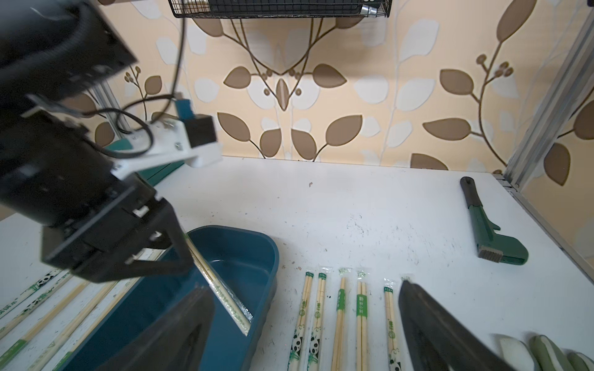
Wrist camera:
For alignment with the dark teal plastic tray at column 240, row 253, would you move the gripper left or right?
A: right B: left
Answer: B
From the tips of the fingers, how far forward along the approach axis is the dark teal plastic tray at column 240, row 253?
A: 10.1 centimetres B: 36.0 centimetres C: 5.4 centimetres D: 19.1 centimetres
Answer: D
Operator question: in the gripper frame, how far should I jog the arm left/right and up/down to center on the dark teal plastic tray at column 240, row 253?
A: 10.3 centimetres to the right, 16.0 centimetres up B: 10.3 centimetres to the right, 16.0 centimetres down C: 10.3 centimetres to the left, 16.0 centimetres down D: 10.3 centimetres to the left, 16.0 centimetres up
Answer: C
